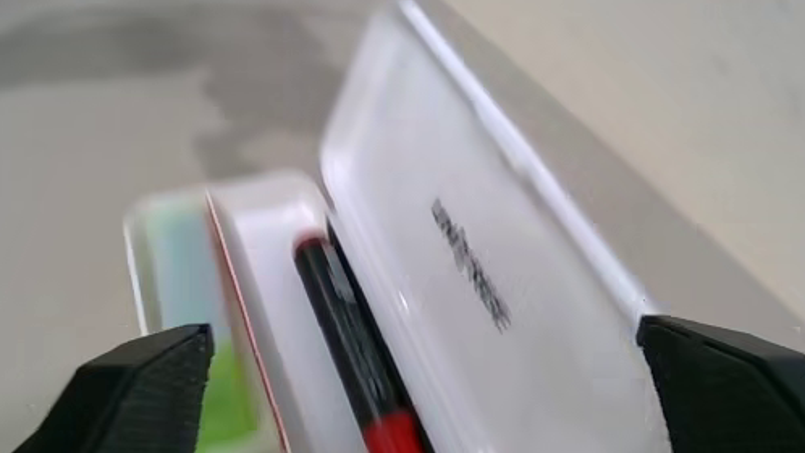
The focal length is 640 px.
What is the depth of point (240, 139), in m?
0.336
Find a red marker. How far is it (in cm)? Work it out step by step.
Position in the image: (388, 421)
Opposite edges: (344, 385), (386, 369)
Size in pixels = √((386 - 344)² + (385 - 369)²) = 45 px
Real size ≈ 1.6 cm
Distance = focal length · real size / size in pixels = 640 · 1.6 / 45 = 22.8 cm
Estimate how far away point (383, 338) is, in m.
0.235
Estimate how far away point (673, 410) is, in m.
0.094
